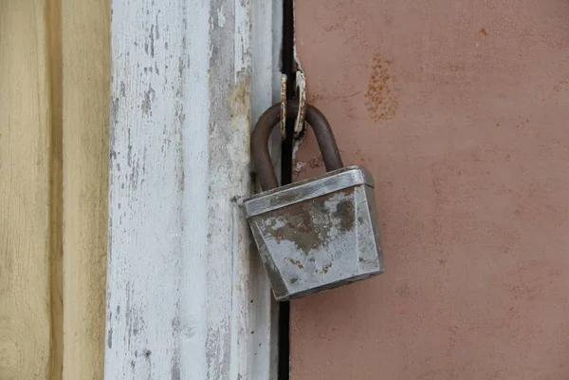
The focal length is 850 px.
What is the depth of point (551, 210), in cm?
60.9
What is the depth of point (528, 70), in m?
0.61
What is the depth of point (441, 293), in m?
0.61
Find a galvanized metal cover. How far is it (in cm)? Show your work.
Position in the image: (307, 189)
Edges: (245, 207), (369, 172)
Apparent size = sqrt((369 - 245)^2 + (207 - 172)^2) = 129 px
True size: about 8.2 cm
Distance from the camera = focal length * true size / apparent size = 850 * 8.2 / 129 = 54.0 cm
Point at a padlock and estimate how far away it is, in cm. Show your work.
Position in the image: (312, 217)
Edges: (278, 104), (333, 287)
Apparent size = sqrt((333 - 278)^2 + (287 - 104)^2) = 191 px
True size: about 12.1 cm
Distance from the camera = focal length * true size / apparent size = 850 * 12.1 / 191 = 53.8 cm
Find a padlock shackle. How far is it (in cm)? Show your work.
Position in the image: (268, 127)
Edges: (251, 151), (331, 130)
Apparent size = sqrt((331 - 251)^2 + (151 - 130)^2) = 83 px
True size: about 5.5 cm
Distance from the camera = focal length * true size / apparent size = 850 * 5.5 / 83 = 56.3 cm
